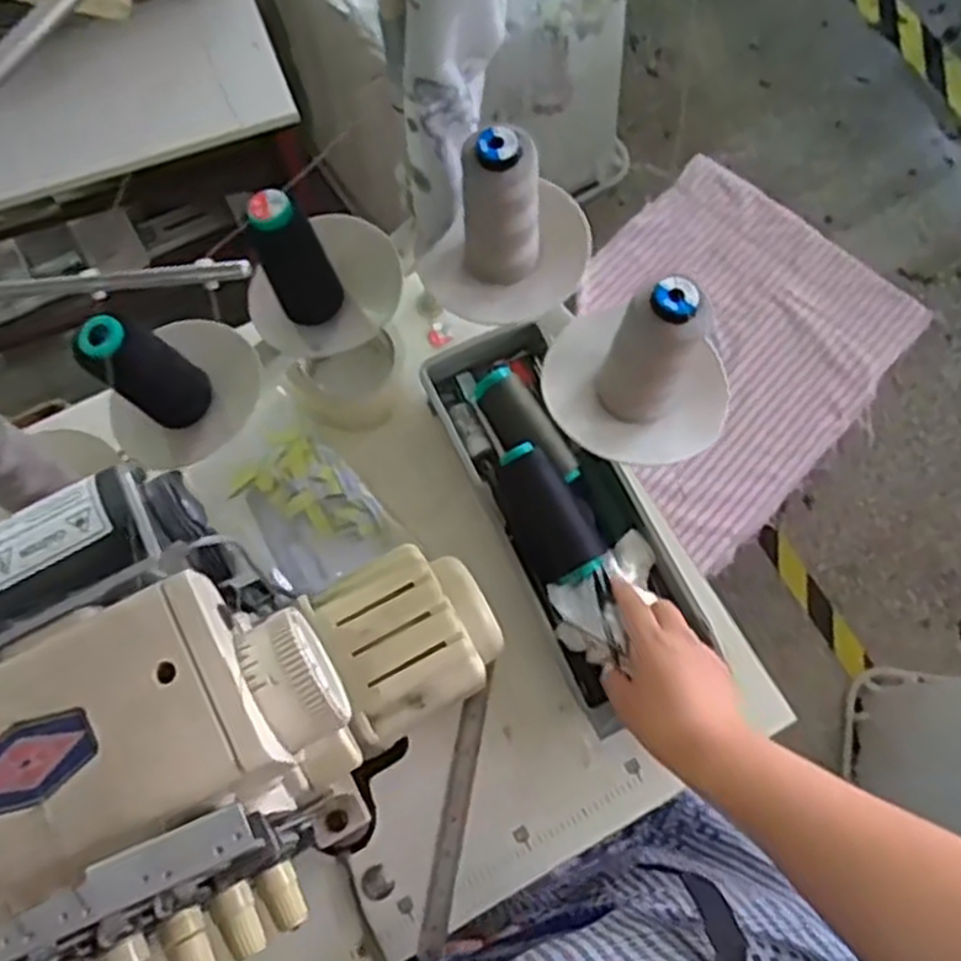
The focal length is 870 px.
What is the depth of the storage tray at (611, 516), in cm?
71.8
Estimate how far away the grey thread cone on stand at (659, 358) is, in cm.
52.7
